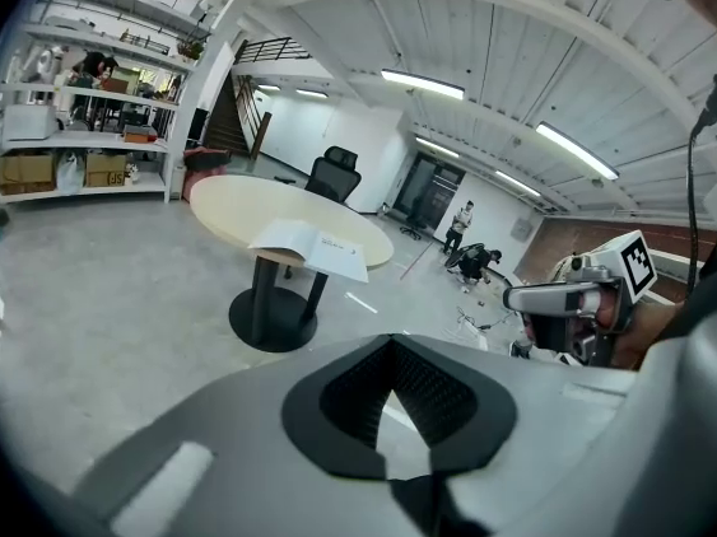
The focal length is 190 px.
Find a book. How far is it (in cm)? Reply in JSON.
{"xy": [326, 255], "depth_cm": 57.6}
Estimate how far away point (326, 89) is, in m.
4.310
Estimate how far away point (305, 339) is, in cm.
106.0
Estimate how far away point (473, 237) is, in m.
5.638
